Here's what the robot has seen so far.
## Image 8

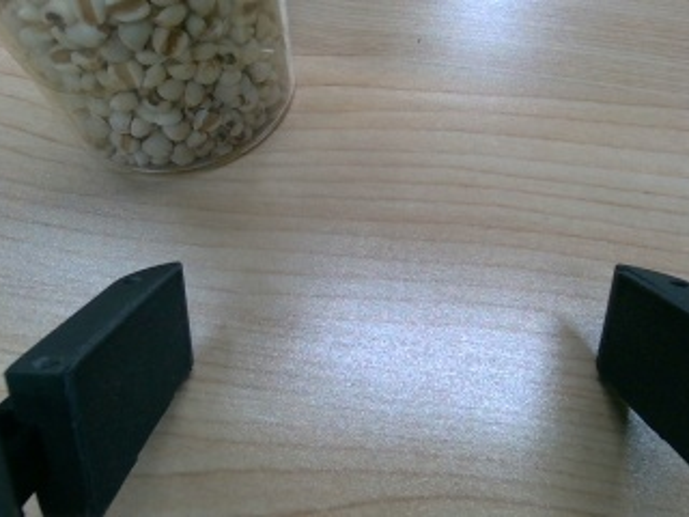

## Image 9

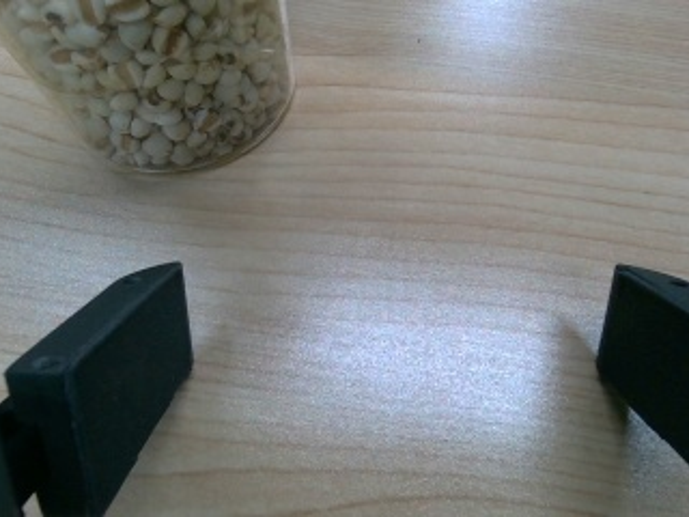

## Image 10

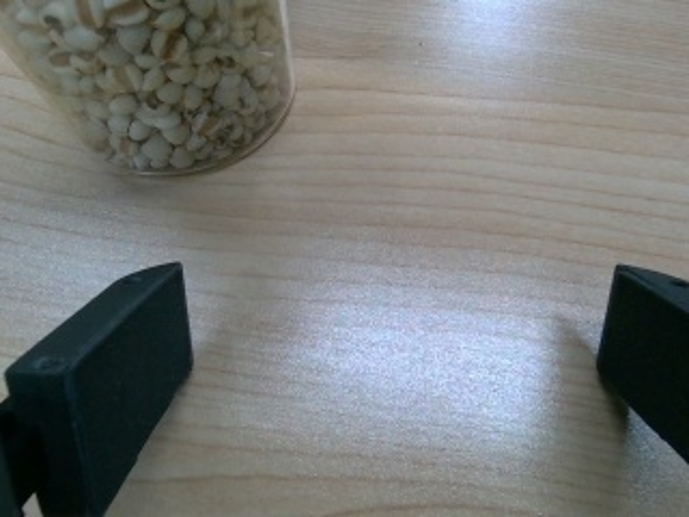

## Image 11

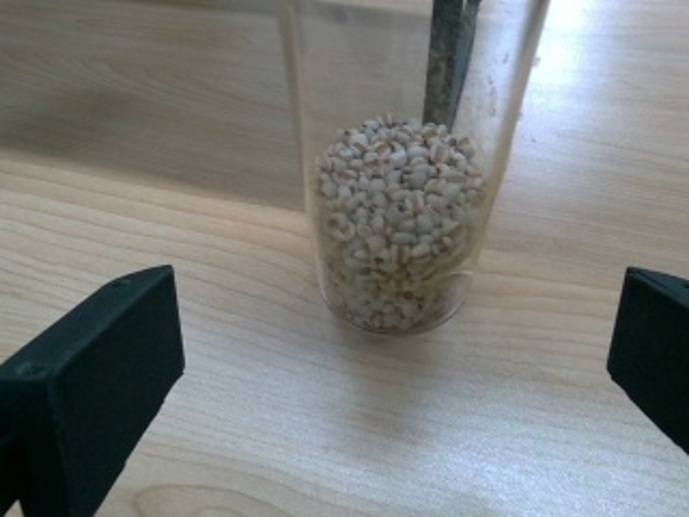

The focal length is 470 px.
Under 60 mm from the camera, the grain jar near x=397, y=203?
No
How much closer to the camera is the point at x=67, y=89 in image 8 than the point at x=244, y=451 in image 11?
55 mm
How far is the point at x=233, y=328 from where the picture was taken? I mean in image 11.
186 mm
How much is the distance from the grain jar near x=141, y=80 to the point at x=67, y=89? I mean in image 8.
18 mm
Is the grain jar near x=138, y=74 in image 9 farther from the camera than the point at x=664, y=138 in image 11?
No
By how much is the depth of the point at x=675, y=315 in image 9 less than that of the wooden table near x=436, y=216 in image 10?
49 mm
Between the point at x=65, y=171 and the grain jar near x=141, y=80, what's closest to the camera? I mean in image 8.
The grain jar near x=141, y=80
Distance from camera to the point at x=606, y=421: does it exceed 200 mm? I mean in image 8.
No
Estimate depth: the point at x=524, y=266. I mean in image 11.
198 mm
